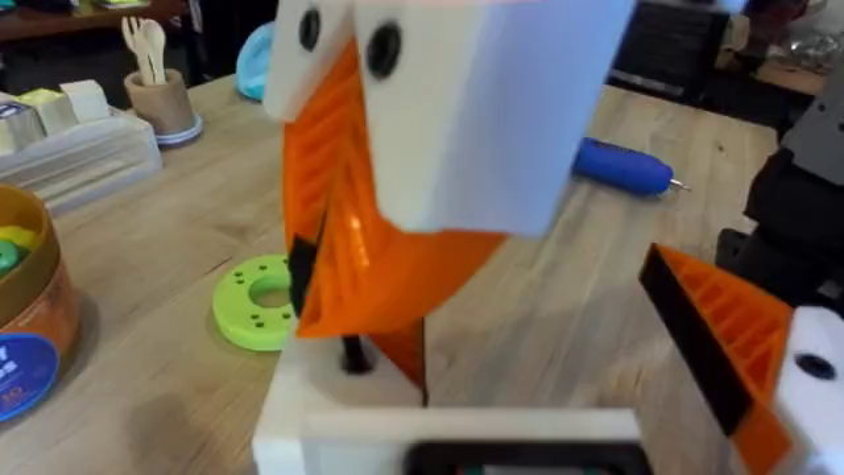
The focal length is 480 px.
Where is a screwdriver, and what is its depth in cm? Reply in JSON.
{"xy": [616, 165], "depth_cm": 55.3}
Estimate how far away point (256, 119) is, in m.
0.624
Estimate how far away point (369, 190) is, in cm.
11.6
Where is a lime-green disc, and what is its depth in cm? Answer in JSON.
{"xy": [256, 327], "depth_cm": 33.4}
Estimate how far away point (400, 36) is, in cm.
9.4
